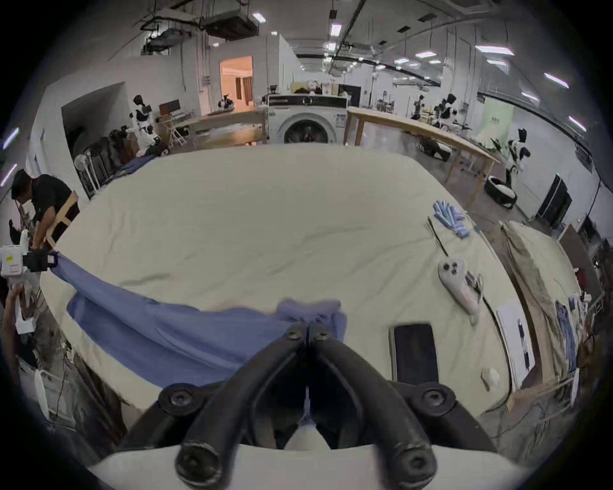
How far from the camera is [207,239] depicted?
0.36 meters

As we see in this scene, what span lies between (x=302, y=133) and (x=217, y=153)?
73.4 cm

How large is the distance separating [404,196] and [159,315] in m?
0.69

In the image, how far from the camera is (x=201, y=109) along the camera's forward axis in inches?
156.83

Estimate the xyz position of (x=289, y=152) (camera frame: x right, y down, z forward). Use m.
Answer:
(-0.082, -0.437, 0.778)

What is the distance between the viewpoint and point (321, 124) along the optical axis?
1.16 metres

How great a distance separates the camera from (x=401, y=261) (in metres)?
0.34

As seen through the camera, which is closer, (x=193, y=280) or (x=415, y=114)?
(x=193, y=280)

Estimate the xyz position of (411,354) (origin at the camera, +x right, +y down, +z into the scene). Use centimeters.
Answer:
(15.5, 16.3, 20.8)

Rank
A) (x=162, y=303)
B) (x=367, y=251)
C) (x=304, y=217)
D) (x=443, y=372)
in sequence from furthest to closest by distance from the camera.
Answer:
1. (x=304, y=217)
2. (x=367, y=251)
3. (x=162, y=303)
4. (x=443, y=372)

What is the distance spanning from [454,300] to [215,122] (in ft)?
5.92

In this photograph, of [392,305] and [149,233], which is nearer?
[392,305]

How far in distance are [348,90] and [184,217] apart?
25.474ft

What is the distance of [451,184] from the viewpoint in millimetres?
2108

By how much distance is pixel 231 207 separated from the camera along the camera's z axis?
44.8 centimetres

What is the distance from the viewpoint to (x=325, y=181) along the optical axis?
563 mm

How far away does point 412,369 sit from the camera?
0.632 feet

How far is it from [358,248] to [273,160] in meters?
0.55

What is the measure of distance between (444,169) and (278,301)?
383.1 cm

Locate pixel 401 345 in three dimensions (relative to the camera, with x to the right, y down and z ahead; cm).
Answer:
(14.1, 14.8, 21.9)

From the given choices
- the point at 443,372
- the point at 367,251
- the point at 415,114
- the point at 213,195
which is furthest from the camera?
the point at 415,114

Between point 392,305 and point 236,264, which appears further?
point 236,264

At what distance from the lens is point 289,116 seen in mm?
1119
